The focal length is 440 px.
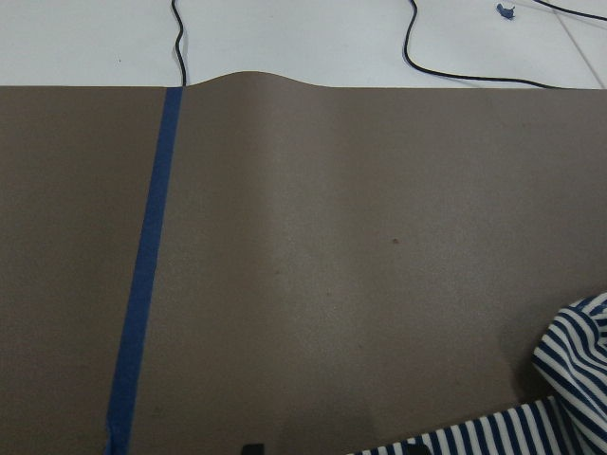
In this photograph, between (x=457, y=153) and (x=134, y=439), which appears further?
(x=457, y=153)

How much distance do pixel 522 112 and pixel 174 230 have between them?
0.225 meters

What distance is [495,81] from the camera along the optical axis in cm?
46.6

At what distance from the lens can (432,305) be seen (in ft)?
0.670

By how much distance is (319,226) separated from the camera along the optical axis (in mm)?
225

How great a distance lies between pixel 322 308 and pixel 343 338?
0.017 meters

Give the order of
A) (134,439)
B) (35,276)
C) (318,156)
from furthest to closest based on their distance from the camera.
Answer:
(318,156) > (35,276) > (134,439)

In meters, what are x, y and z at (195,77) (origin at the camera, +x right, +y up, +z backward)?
(-0.109, 0.154, -0.444)

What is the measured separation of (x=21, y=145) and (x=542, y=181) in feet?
0.965

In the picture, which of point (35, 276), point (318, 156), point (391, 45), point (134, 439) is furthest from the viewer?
point (391, 45)

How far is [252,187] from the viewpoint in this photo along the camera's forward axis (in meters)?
0.236

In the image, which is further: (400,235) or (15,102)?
(15,102)

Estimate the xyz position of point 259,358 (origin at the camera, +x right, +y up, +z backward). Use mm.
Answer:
(-19, -54, -186)

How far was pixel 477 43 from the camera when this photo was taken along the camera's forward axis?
50.2 centimetres

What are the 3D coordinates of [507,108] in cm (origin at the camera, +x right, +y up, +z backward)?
(13.0, 7.8, -28.2)

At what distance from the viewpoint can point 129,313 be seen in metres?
0.195

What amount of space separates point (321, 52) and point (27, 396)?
1.372ft

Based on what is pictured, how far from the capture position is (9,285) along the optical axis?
0.200 metres

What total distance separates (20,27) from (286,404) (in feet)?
1.679

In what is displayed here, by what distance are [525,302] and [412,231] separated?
2.45 inches

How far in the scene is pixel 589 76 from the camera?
47.9cm

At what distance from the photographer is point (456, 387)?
18.4cm

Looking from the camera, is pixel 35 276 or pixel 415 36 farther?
pixel 415 36
